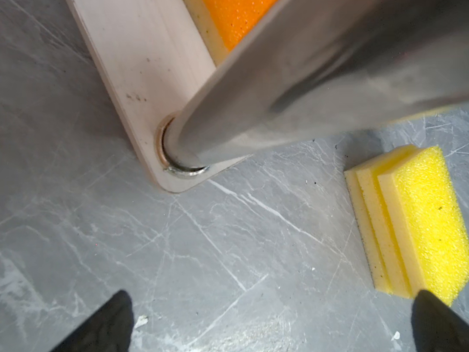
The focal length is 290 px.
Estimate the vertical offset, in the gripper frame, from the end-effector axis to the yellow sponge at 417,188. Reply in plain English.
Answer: In the tool frame, the vertical correction needed to align with the yellow sponge at 417,188 is 2.1 in down.
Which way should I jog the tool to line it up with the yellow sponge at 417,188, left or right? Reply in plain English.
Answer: Relative to the end effector, the yellow sponge at 417,188 falls on the right.
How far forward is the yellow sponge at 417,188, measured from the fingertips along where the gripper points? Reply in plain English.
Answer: Along the tool axis, the yellow sponge at 417,188 sits beyond the tool tip by 5.5 in.
